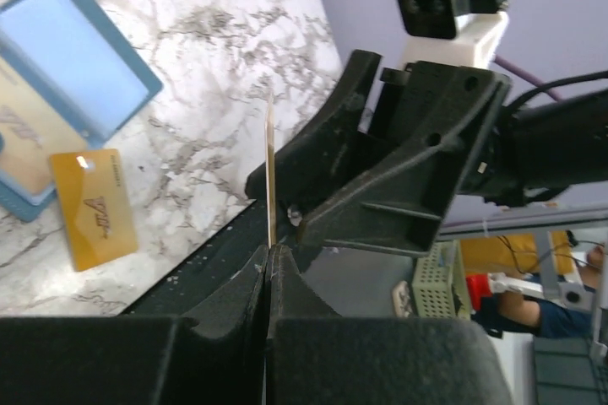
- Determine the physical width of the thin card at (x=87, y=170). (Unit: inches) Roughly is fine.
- Approximately 2 in.
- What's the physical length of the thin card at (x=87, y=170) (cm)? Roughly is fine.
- Approximately 8 cm.
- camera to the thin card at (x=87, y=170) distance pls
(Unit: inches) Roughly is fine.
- Approximately 11 in.
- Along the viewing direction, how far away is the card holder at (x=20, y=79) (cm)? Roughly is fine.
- Approximately 24 cm.
